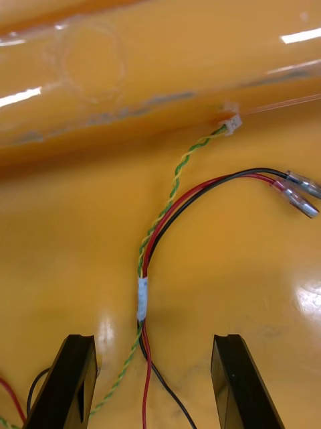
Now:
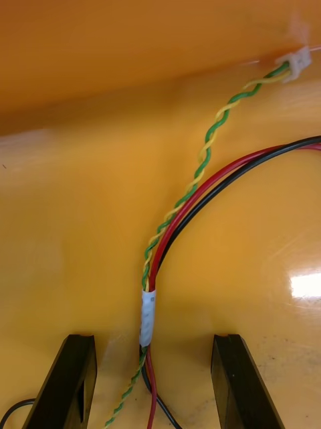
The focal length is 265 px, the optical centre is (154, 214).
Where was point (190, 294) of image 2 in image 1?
[172, 280]
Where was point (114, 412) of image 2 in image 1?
[119, 377]
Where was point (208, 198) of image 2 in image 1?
[180, 211]
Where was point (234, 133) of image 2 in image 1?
[195, 168]
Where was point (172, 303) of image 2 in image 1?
[159, 287]
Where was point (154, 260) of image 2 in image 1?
[145, 255]
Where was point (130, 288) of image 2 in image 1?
[129, 275]
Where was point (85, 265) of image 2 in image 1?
[97, 259]
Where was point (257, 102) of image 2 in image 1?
[208, 148]
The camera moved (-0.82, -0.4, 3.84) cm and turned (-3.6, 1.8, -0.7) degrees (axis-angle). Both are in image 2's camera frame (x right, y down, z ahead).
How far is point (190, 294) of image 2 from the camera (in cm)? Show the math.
In image 1: (172, 280)
Lens distortion: small
With the camera's turn undone = (172, 280) rotated by (3.6, -1.8, 0.7) degrees = (163, 263)
Shift in y = 263 - 294 = -31 px
Pixels from centre = 263 - 214 = 49 px
Depth = (focal length * move down - pixels from centre * move ahead) / shift = (265 * (-0.4) - 49 * 3.84) / (-31) = (-106 - 188.16) / (-31) = -294.16 / (-31) = 9.5 cm
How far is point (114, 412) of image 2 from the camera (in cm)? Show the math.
In image 1: (119, 377)
Lens distortion: small
With the camera's turn undone = (119, 377) rotated by (3.6, -1.8, 0.7) degrees = (110, 355)
Shift in y = 355 - 412 = -57 px
Pixels from centre = 355 - 214 = 141 px
Depth = (focal length * move down - pixels from centre * move ahead) / shift = (265 * (-0.4) - 141 * 3.84) / (-57) = (-106 - 541.44) / (-57) = -647.44 / (-57) = 11.4 cm
